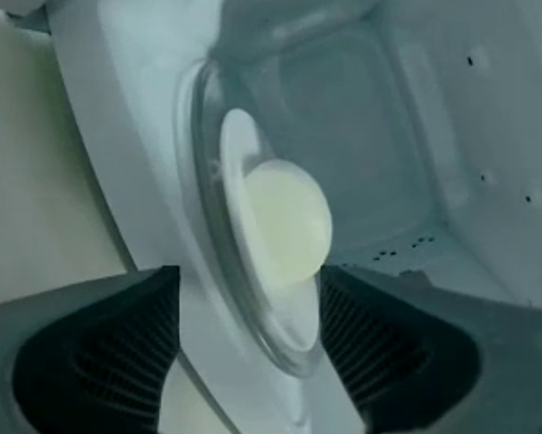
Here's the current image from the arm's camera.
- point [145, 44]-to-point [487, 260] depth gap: 5.9 inches
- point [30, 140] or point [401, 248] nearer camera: point [30, 140]
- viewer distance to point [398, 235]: 14.0 inches
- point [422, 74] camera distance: 9.4 inches
